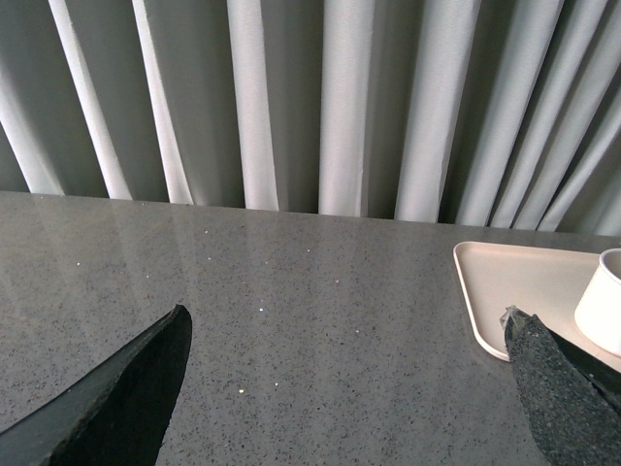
Query: What depth does the camera see the spot at (159, 245) at in centimetres? Answer in JSON.
Result: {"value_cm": 58.0}
Query: Compute the depth of the spot at (399, 376) in camera coordinates. In centimetres, please. Answer in JSON.
Result: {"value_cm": 38.1}
Query: Tell me how far into the scene the spot at (551, 151) sits, measured from the camera. In centimetres, please. Answer in JSON.
Result: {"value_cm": 56.0}
Query: Could you estimate how far the spot at (263, 93) is from the camera in centimetres? Answer in JSON.
Result: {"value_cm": 55.2}
Query: What depth would a depth sensor at the camera report for the spot at (271, 66) in centimetres? Answer in JSON.
Result: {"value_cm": 53.5}
Query: The spot at (551, 151) is how far from the spot at (610, 170) in centimetres? Answer in JSON.
Result: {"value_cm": 11.8}
